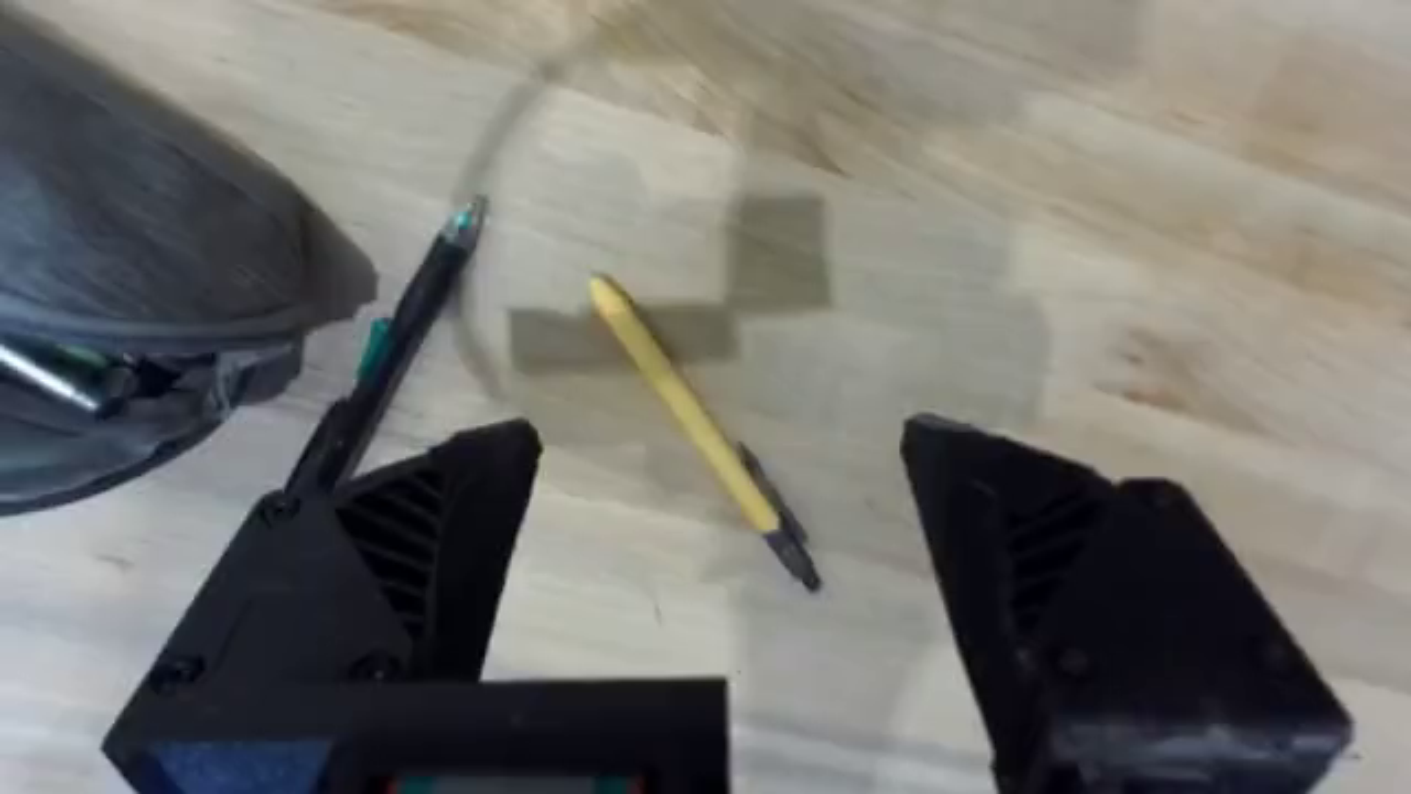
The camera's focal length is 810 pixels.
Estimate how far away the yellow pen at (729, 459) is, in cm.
30.9
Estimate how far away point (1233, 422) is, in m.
0.308
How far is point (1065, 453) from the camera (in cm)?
30.9
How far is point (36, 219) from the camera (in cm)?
18.9
